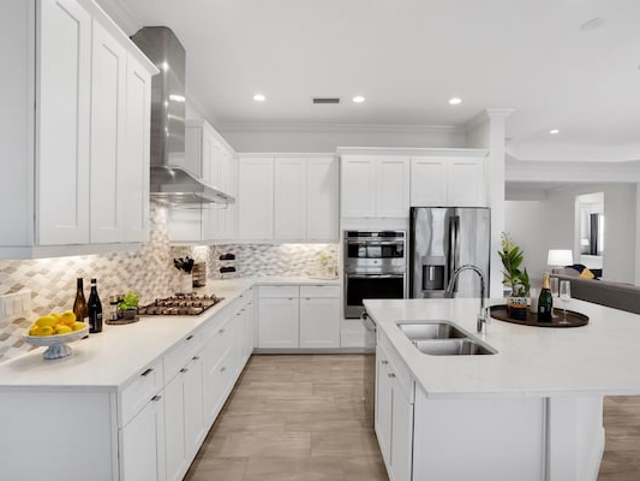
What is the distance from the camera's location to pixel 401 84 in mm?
3749

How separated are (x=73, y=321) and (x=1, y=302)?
0.28 metres

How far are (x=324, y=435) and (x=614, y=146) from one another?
7086mm

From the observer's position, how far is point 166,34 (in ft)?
9.03

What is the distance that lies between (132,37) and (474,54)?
8.74ft

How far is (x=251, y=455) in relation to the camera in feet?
8.21

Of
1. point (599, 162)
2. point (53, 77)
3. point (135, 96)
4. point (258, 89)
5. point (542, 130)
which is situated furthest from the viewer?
point (599, 162)

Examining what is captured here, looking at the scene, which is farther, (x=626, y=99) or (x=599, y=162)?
(x=599, y=162)

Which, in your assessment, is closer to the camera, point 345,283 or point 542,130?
point 345,283

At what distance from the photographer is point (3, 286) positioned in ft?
5.43

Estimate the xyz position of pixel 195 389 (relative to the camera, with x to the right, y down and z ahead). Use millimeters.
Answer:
(-770, 916, 2324)

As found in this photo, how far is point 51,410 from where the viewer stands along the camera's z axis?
1444mm

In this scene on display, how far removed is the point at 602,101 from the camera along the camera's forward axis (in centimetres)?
435

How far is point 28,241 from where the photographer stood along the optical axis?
140 centimetres

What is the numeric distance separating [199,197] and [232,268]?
6.66ft

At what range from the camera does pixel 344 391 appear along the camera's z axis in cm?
351

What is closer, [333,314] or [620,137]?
[333,314]

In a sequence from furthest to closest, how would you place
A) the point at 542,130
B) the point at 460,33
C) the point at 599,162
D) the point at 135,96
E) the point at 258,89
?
the point at 599,162 → the point at 542,130 → the point at 258,89 → the point at 460,33 → the point at 135,96

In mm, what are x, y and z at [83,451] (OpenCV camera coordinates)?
(-910, 812, 1445)

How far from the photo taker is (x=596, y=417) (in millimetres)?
1924

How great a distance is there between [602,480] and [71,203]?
323 cm

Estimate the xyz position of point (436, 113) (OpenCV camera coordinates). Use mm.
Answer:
(1402, -1521, 4581)

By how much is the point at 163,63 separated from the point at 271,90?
4.52ft
